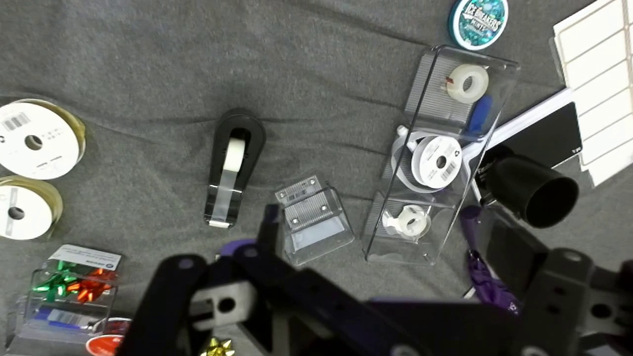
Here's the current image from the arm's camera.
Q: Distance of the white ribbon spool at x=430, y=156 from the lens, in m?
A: Around 0.560 m
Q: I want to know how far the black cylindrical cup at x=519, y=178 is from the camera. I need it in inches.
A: Around 20.8 in
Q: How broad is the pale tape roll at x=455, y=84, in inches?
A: Around 2.4 in
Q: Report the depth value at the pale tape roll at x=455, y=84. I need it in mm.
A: Around 535 mm
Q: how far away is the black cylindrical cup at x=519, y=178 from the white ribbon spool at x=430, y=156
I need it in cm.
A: Around 12.8 cm
